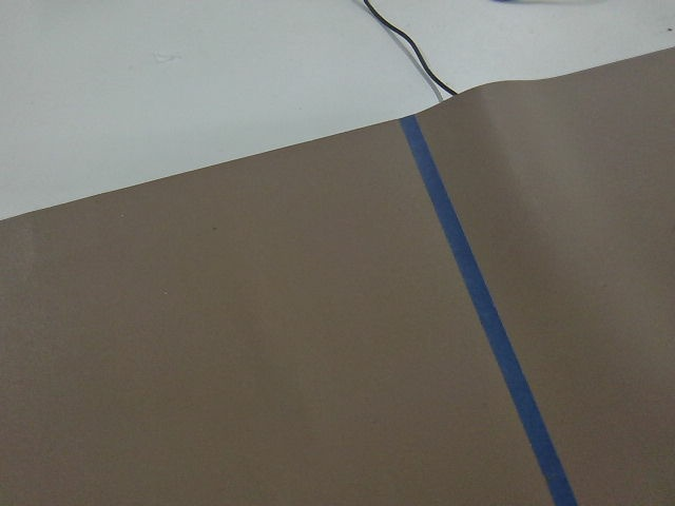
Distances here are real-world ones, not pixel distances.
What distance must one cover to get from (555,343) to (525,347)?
0.016 metres

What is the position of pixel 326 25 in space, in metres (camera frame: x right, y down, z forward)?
(-0.011, -0.222, 0.472)

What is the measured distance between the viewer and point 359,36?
0.467m

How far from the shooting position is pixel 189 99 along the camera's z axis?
1.447 feet

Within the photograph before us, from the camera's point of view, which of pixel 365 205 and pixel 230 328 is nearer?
pixel 230 328

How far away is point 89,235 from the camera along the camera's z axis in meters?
0.285

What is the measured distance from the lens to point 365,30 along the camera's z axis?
470 millimetres

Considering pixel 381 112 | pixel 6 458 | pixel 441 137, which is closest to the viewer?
pixel 6 458

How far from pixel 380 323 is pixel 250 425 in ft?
0.276

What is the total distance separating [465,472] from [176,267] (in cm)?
18.5

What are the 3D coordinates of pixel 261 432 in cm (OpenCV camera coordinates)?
(-3.8, 8.8, 24.4)

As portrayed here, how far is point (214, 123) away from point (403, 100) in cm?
16.9

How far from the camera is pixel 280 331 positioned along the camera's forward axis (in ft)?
0.860

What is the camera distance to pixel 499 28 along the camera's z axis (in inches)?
18.52

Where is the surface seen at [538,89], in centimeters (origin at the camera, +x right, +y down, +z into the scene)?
(12.7, -10.6, 31.0)

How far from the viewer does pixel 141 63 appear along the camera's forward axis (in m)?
0.457

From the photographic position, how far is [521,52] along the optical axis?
45.9 cm

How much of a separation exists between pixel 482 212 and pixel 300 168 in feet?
0.363

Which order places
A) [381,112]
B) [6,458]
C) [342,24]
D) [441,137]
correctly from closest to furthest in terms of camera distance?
[6,458] → [441,137] → [381,112] → [342,24]

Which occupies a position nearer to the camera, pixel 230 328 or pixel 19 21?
pixel 230 328

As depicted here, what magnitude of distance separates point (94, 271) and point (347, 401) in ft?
0.523

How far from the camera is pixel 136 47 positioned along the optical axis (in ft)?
1.524

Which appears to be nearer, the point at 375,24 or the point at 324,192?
the point at 324,192
